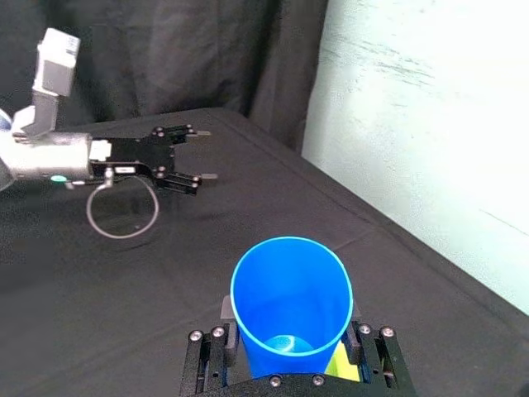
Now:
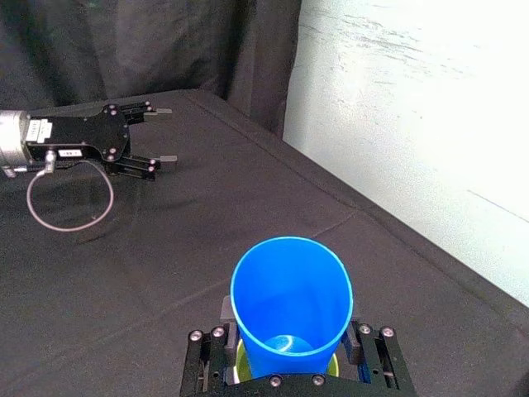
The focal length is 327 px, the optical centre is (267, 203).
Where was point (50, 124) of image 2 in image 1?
[110, 145]
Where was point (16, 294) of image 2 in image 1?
[75, 292]
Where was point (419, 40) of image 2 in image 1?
[434, 67]
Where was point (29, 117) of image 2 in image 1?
[91, 138]
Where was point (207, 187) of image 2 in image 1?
[237, 201]
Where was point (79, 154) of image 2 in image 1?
[132, 171]
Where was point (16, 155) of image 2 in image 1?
[82, 171]
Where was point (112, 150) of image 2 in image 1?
[161, 168]
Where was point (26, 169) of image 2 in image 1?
[83, 182]
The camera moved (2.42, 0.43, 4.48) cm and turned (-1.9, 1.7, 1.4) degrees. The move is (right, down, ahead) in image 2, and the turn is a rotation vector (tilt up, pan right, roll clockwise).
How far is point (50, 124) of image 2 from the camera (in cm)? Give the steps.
Match in image 1: (110, 145)
Lens distortion: small
With the camera's turn undone = (110, 145) rotated by (1.9, -1.7, -1.4) degrees = (95, 137)
Parallax in x = 95 - 50 = 45 px
Pixels from centre = 95 - 267 = -172 px
Depth = (focal length · move right - pixels from centre · move ahead) / parallax = (327 · 2.42 - (-172) · 4.48) / 45 = (791.34 - (-770.56)) / 45 = 1561.9 / 45 = 34.7 cm
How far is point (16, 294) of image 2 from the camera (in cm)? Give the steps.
Match in image 1: (75, 292)
Lens distortion: small
With the camera's turn undone = (75, 292) rotated by (1.9, -1.7, -1.4) degrees = (66, 287)
Parallax in x = 66 - 16 = 50 px
Pixels from centre = 66 - 267 = -201 px
Depth = (focal length · move right - pixels from centre · move ahead) / parallax = (327 · 2.42 - (-201) · 4.48) / 50 = (791.34 - (-900.48)) / 50 = 1691.82 / 50 = 33.8 cm
